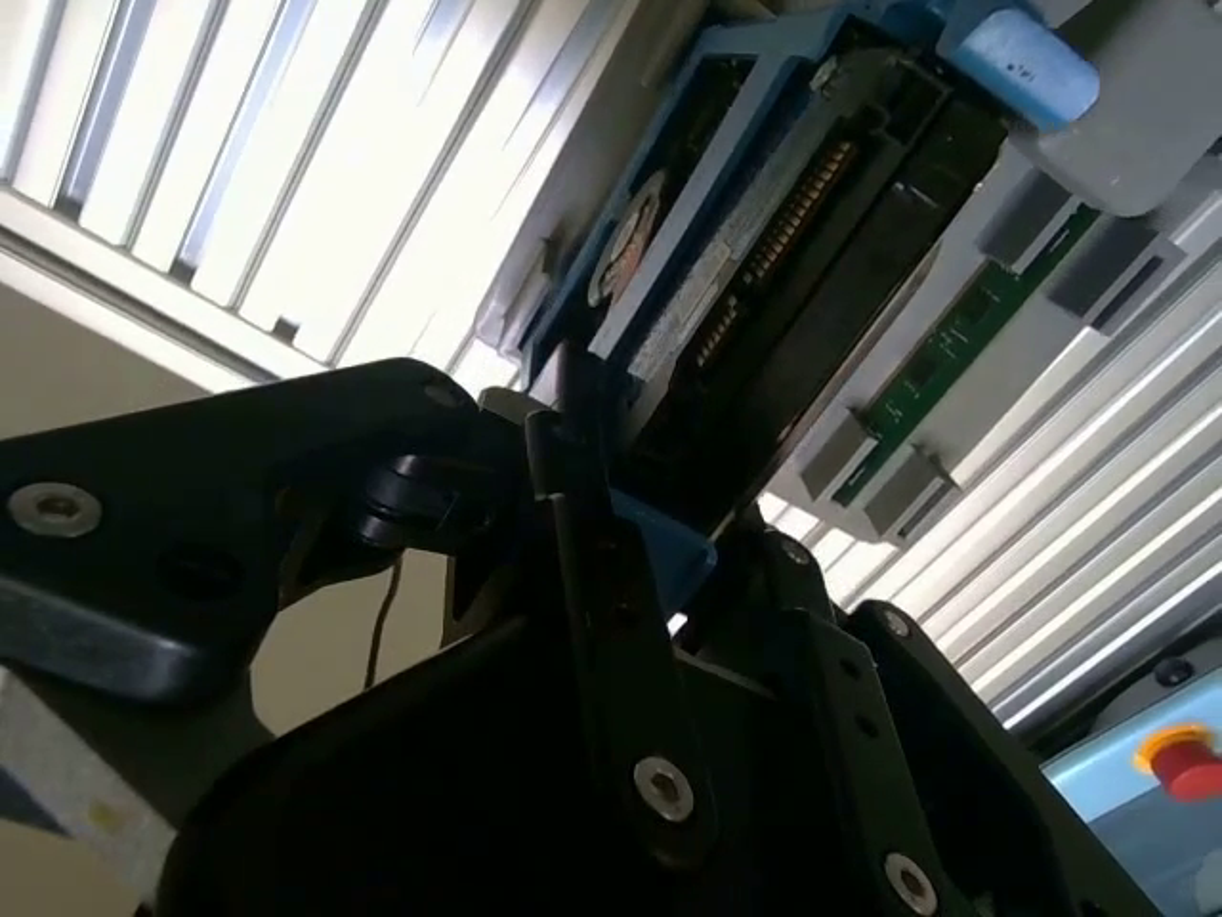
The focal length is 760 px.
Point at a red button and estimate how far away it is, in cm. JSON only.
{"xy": [1186, 765], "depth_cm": 34.9}
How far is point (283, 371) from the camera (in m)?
0.31
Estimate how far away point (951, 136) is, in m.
0.11
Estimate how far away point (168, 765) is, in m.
0.06
